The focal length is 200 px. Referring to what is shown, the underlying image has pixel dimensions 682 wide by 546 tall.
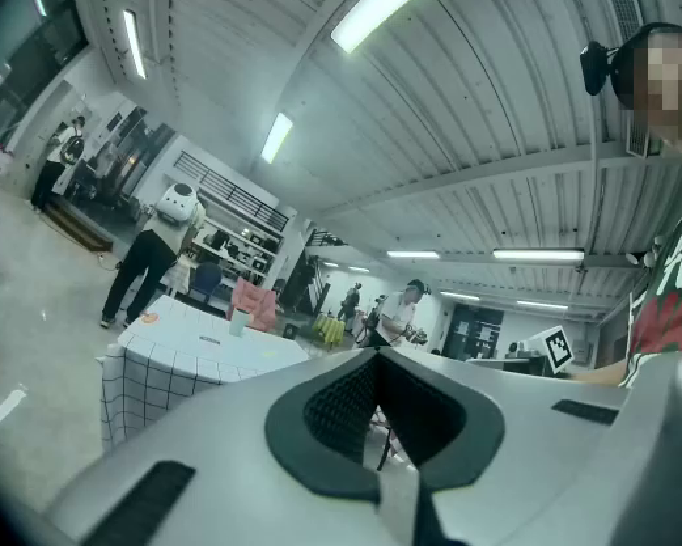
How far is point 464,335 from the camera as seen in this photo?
185.95 inches

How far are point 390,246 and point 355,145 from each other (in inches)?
117.02

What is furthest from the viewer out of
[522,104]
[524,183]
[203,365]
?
[524,183]

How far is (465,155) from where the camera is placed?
5.166ft

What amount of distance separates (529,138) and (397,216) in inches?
96.47

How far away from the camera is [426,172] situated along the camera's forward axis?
208.6 cm

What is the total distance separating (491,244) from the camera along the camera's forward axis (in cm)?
277.4

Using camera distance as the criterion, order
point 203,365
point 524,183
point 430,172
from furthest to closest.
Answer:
point 430,172
point 524,183
point 203,365

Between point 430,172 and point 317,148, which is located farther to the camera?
point 317,148

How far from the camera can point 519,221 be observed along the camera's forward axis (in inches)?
77.98

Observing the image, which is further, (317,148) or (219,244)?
(219,244)

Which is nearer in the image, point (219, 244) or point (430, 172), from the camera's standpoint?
point (430, 172)

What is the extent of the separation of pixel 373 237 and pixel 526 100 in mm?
4026

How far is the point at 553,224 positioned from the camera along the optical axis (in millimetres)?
1645

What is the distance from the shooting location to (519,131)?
101.9cm

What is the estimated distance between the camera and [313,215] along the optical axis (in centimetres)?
455.0

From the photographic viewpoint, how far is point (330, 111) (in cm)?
182.3

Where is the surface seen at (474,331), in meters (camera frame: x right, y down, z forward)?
(3.548, 1.680, 4.560)

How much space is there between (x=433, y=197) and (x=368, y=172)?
3.288 feet

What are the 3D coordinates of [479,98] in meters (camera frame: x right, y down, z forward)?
(1.058, -1.385, 0.987)

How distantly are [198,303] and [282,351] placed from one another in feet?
9.946

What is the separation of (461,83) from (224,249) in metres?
4.033

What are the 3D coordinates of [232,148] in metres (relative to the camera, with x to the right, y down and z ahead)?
(-2.204, -2.361, 3.286)
